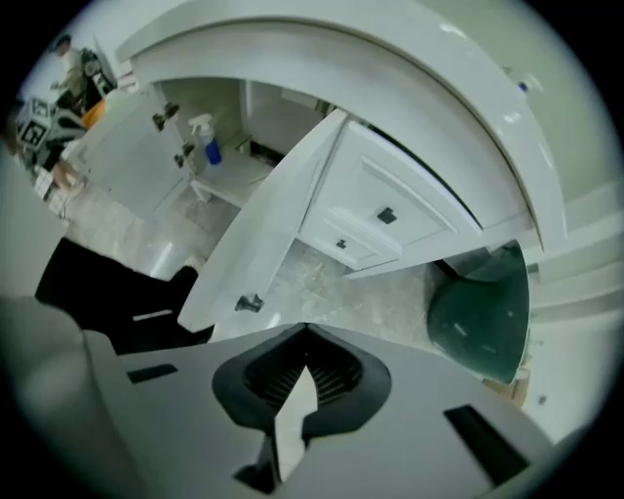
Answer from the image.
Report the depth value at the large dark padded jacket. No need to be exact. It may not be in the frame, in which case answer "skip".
skip
